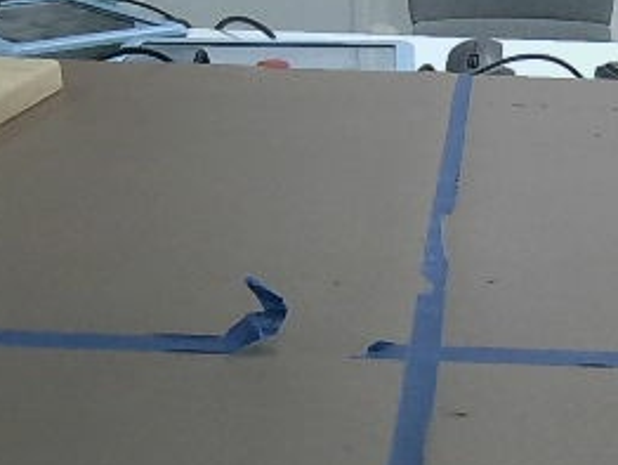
> distance from camera to point 34,411?
0.314 m
> distance from camera to point 538,107?
0.628 m
> distance from camera to point 227,402?
0.315 m
> distance from camera to point 451,265?
0.405 m
> distance from camera to point 390,376?
0.325 m
> distance from camera to point 211,364?
0.337 m
